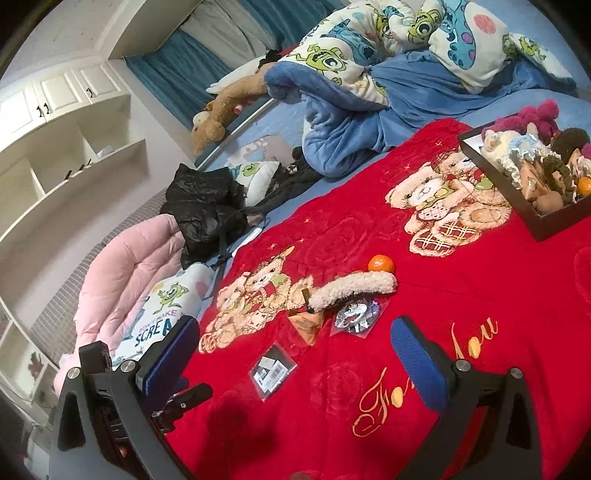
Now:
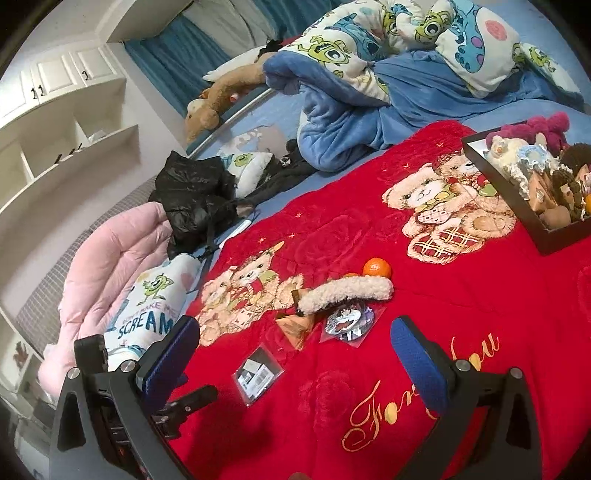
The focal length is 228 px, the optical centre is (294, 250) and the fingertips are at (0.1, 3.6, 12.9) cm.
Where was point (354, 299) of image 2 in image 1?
[360, 294]
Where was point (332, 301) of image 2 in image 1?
[340, 297]
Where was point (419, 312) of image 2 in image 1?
[421, 303]
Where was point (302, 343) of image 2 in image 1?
[313, 338]
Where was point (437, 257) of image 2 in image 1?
[437, 250]
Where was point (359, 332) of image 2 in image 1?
[366, 324]
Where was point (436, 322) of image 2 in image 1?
[437, 311]
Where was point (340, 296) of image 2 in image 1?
[346, 292]
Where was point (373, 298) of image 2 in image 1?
[378, 292]
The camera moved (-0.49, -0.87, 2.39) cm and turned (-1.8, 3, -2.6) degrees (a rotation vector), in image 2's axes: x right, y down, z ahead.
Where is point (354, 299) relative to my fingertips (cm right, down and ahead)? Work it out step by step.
Same point in image 1: (360, 294)
Lens distortion: small
With the camera's turn undone = (360, 294) rotated by (1.8, -3, 2.6) degrees = (345, 289)
Shift in y = 289 − 299 = -10 px
Pixels from centre = 289 − 250 = 39 px
Depth = (focal length × move down − pixels from centre × move ahead) / shift = (228 × (-0.87) − 39 × 2.39) / (-10) = (-198.36 − 93.21) / (-10) = -291.57 / (-10) = 29.2 cm
Right of the camera ≈ 8.0 cm
Down from the camera ≈ 6.5 cm
Offset = (right, down, depth) − fingertips = (8.0, 6.5, 29.2) − (0.1, 3.6, 12.9) = (7.9, 2.9, 16.3) cm
Between the fingers? no
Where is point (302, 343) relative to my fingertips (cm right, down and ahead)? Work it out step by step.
Same point in image 1: (313, 338)
Lens distortion: small
With the camera's turn undone = (313, 338) rotated by (1.8, -3, 2.6) degrees = (297, 330)
Shift in y = 330 − 343 = -13 px
Pixels from centre = 330 − 250 = 80 px
Depth = (focal length × move down − pixels from centre × move ahead) / shift = (228 × (-0.87) − 80 × 2.39) / (-13) = (-198.36 − 191.2) / (-13) = -389.56 / (-13) = 30.0 cm
Right of the camera ≈ 1.1 cm
Down from the camera ≈ 13.0 cm
Offset = (right, down, depth) − fingertips = (1.1, 13.0, 30.0) − (0.1, 3.6, 12.9) = (1.0, 9.4, 17.1) cm
Between the fingers? no
